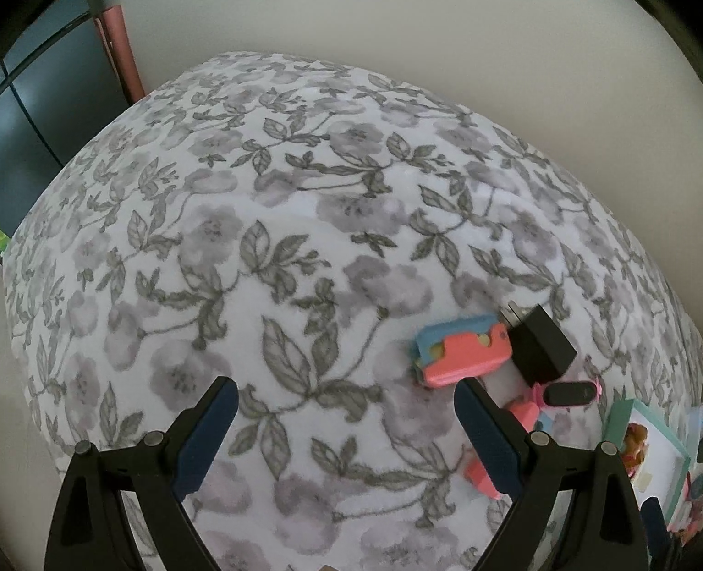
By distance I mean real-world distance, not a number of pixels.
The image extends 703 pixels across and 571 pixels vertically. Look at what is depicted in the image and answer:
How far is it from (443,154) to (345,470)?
0.311 metres

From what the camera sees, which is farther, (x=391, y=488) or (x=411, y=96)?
(x=411, y=96)

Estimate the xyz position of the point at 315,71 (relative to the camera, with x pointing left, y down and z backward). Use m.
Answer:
(0.057, -0.357, -0.366)

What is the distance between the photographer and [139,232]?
0.220m

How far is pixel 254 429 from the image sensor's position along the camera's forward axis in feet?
0.522

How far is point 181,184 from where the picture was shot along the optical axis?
248 mm

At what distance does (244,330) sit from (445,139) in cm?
29.8

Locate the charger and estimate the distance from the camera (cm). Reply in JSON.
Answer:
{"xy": [540, 349], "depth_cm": 15.6}

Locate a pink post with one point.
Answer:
(116,42)

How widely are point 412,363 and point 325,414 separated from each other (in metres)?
0.068

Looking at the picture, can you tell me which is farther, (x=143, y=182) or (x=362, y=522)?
(x=143, y=182)

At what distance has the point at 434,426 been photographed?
6.52 inches

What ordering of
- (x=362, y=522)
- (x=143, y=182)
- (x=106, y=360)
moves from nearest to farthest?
(x=362, y=522), (x=106, y=360), (x=143, y=182)

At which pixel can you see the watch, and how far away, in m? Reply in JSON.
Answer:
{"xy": [570, 393], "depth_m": 0.135}

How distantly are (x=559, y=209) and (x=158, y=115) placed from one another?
60.4 cm

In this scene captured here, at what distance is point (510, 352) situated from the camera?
0.555 feet

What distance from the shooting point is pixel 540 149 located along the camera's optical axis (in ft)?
1.061

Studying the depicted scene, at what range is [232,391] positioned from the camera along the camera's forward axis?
0.102 meters

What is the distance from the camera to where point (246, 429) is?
15.9 cm

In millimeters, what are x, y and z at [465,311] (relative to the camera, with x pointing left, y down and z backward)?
(-87, 19, -201)
